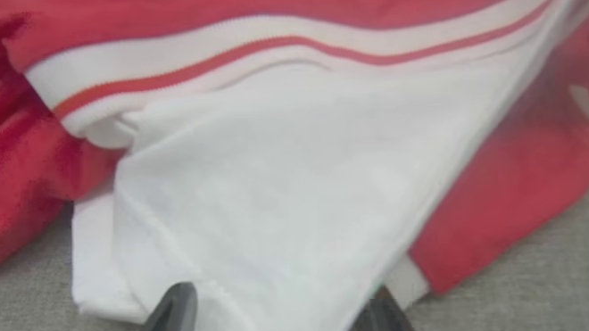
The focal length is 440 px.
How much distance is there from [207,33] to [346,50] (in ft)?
0.123

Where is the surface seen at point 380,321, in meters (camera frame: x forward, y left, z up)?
(0.087, -0.018, -0.032)

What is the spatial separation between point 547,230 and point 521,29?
2.02 inches

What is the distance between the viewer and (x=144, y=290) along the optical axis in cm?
10.8

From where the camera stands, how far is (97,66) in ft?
0.385

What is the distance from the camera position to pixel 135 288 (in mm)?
109

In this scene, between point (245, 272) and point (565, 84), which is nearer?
point (245, 272)

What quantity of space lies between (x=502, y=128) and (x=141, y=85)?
0.098 m

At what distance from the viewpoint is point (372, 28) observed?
0.432 feet

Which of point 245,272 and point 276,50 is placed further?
point 276,50

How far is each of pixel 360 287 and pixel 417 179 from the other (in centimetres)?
3.0

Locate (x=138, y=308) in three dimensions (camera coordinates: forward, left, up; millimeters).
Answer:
(109, 41, -37)

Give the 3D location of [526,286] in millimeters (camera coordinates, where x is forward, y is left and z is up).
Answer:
(108, -57, -30)

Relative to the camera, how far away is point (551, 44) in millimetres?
115

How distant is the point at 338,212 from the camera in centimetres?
10.4

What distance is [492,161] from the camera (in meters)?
0.122

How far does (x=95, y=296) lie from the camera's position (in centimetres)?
11.2

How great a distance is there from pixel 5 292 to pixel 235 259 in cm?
8.3

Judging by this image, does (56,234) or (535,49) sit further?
(56,234)

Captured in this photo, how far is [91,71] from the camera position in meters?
0.117
